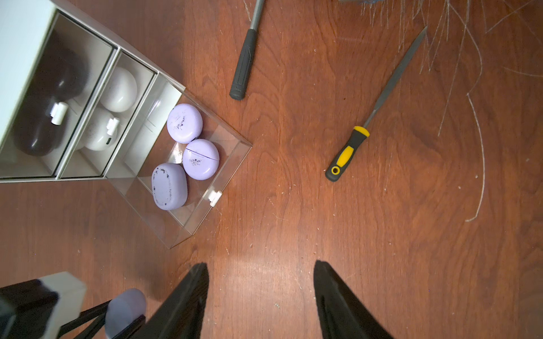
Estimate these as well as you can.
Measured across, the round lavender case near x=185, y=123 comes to 0.048 metres.
